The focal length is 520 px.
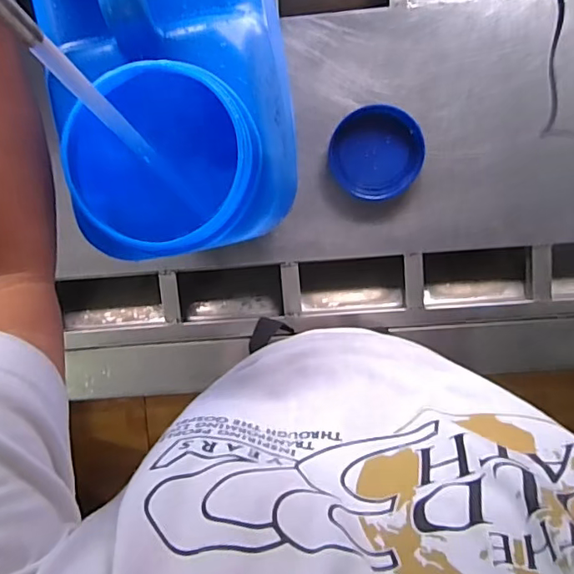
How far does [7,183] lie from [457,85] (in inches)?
24.35

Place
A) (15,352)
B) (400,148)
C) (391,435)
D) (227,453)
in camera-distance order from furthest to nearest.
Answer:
(400,148) → (391,435) → (227,453) → (15,352)

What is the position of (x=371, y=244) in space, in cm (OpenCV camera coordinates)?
(12.1, -6.1, 75.8)

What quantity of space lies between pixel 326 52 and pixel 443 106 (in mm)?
176

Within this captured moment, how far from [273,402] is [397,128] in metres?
0.469

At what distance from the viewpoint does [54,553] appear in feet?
0.738

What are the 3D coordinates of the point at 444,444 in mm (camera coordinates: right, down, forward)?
(99, 99, 339)

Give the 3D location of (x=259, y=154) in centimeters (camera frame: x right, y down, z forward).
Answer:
(-1.8, -8.6, 33.5)

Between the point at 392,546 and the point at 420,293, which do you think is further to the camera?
the point at 420,293

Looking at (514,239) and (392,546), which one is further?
(514,239)

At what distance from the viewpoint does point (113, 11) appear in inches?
11.91

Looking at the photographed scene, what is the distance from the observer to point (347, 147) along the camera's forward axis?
72.2cm

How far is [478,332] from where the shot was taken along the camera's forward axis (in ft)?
2.612

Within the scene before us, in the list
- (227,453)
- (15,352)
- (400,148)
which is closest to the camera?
(15,352)

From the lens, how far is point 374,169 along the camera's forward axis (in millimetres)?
729

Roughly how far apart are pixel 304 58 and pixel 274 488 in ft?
1.972

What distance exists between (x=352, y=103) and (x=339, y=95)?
21mm

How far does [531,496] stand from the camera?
0.269 metres

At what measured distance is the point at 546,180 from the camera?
2.412ft

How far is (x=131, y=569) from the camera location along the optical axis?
0.718 ft

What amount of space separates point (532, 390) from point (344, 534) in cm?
138.5

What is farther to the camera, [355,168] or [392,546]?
[355,168]

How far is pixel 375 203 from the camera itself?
0.744m
